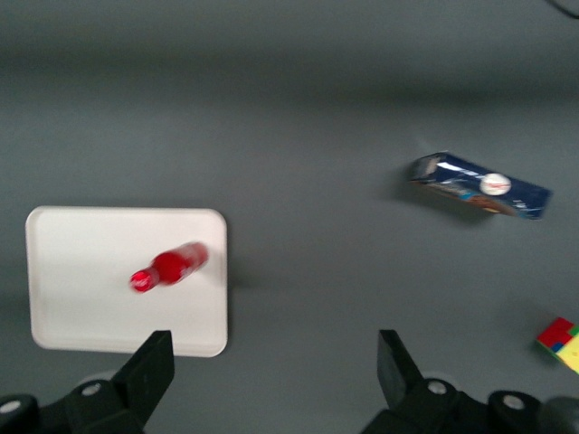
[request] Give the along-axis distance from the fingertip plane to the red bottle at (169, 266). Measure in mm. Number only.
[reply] 333
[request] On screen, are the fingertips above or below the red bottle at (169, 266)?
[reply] below
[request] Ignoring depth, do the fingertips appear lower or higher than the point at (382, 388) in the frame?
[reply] higher
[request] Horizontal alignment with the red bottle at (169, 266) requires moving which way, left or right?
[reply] left
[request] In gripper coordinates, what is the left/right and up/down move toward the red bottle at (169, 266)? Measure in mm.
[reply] 168 to the left, then 59 down
